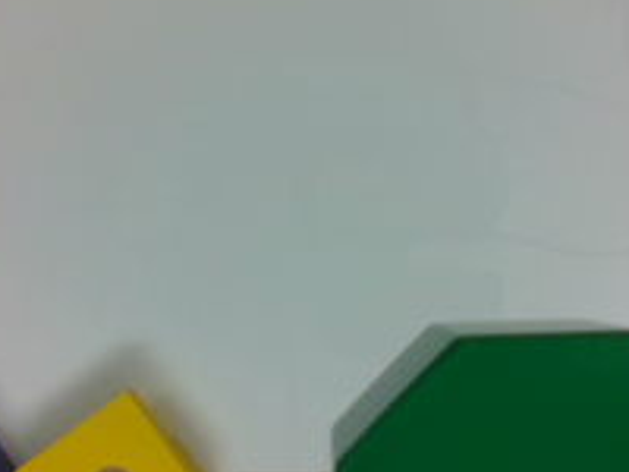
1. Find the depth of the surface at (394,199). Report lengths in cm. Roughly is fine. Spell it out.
thirty-five centimetres
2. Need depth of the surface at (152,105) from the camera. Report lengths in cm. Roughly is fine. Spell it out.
thirty-five centimetres
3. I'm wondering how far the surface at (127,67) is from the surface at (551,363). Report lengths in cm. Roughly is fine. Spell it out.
twenty-seven centimetres
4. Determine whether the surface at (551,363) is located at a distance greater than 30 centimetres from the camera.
no
